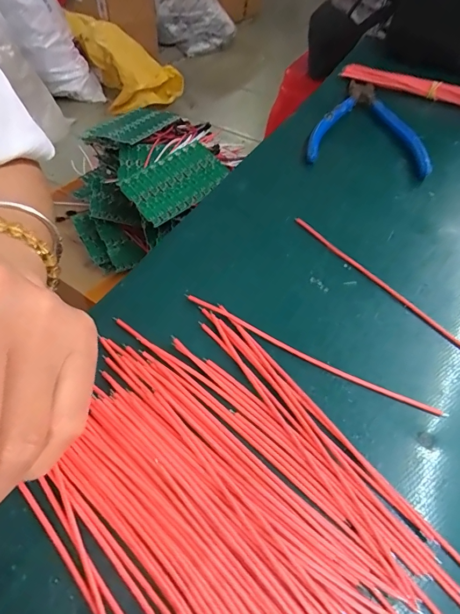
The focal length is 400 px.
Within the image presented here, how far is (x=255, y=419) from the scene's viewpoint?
0.18 meters

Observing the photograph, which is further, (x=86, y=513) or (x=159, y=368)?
(x=159, y=368)

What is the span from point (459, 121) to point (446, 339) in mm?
272

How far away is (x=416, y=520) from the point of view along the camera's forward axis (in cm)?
16.2

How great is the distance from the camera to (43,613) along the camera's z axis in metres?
0.14

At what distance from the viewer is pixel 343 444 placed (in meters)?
0.18

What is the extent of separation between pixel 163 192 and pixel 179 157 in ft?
0.23

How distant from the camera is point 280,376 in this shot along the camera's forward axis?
0.20 m

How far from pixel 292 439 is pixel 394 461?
0.05m

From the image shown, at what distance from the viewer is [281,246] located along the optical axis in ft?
0.90

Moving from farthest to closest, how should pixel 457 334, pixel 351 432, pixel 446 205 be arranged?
pixel 446 205, pixel 457 334, pixel 351 432

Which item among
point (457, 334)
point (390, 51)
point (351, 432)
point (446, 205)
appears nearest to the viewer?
point (351, 432)

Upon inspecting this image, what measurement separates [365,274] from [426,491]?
12.7cm

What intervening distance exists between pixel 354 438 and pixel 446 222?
18.5 centimetres

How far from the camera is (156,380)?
193 mm

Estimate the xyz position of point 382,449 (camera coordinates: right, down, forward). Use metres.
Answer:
(0.070, 0.066, 0.183)

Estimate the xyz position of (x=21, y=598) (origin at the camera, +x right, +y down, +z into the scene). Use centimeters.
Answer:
(-7.5, 10.5, 14.2)

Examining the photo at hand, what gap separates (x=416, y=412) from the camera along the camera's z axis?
0.19m

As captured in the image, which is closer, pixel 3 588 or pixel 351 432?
pixel 3 588

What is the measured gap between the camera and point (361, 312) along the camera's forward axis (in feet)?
0.75

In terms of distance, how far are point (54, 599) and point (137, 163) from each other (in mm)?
567

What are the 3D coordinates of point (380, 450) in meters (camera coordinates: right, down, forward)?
(0.069, 0.066, 0.182)
